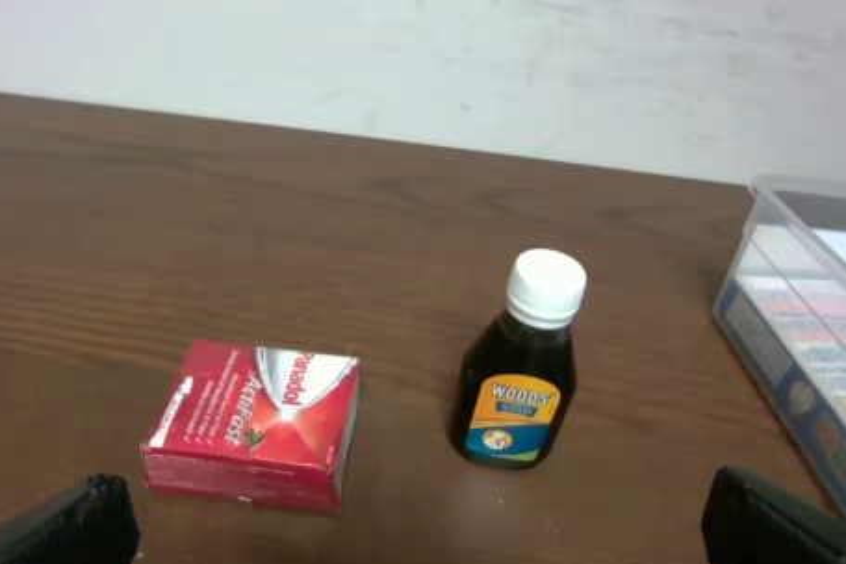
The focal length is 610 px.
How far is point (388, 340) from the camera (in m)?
0.369
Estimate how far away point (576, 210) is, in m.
0.528
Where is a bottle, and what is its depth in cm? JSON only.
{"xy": [518, 381], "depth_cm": 26.2}
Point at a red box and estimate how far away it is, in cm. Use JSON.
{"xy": [249, 436], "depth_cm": 26.1}
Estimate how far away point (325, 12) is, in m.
0.539
